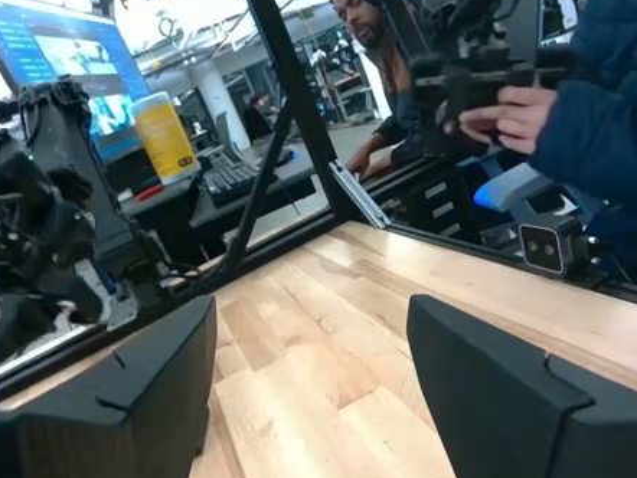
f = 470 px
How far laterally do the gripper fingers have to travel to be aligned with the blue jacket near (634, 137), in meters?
Close to 0.304 m to the right.

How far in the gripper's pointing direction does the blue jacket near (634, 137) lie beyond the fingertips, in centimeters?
31.0 cm ahead.

